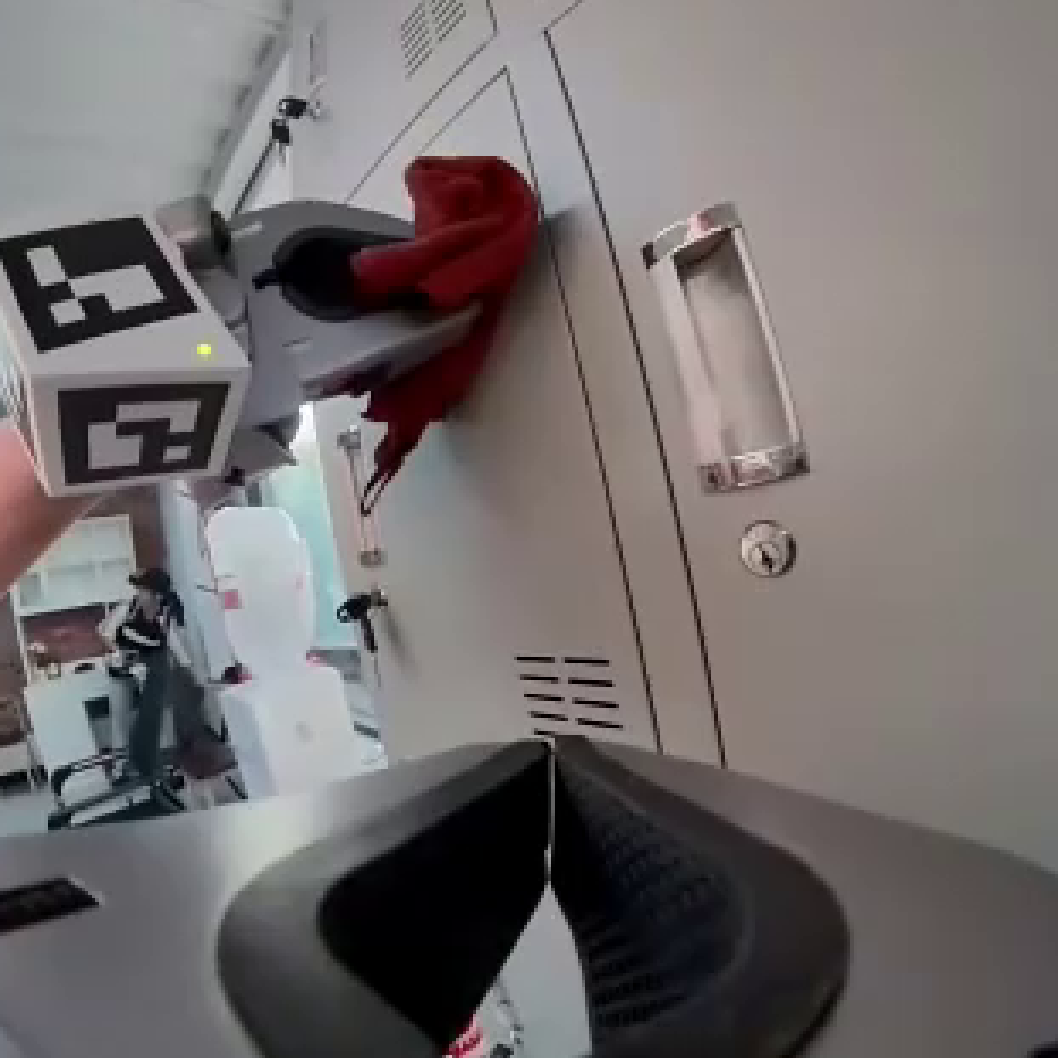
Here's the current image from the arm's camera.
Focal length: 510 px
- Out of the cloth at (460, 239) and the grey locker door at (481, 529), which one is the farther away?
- The grey locker door.
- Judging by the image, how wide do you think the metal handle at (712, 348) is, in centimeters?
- 3.8 centimeters.
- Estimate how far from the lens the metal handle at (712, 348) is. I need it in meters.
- 0.186 meters.
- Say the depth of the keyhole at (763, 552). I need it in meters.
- 0.181 meters.
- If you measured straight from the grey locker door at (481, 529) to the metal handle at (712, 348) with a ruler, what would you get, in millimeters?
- 161 millimeters.
